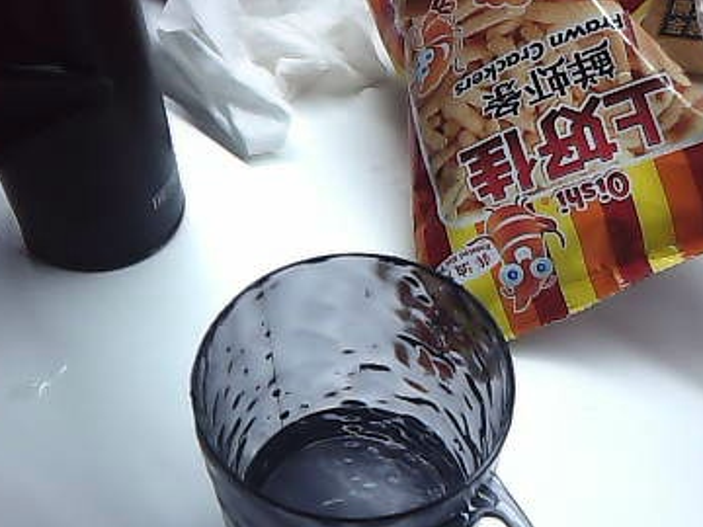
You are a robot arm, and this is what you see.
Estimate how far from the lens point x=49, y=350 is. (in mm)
331 mm.
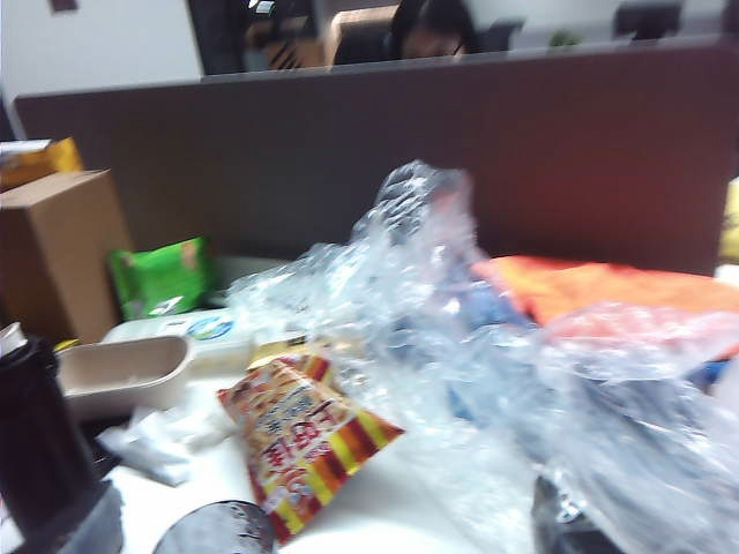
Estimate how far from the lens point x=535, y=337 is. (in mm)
368 mm.
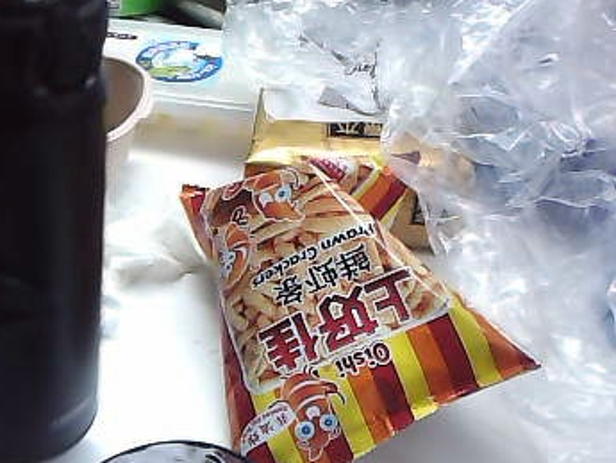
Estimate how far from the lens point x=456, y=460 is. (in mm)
389 mm.
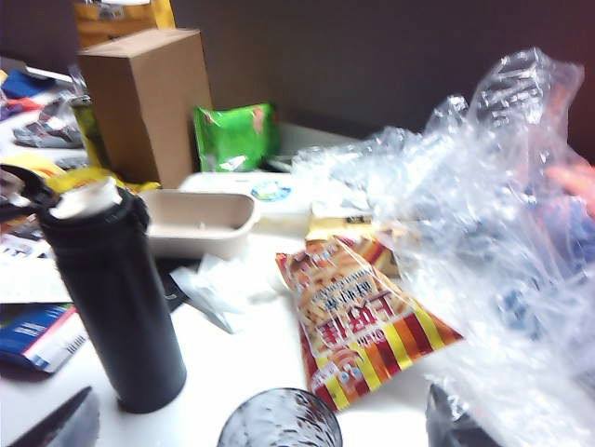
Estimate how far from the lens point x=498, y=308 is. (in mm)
338 mm.
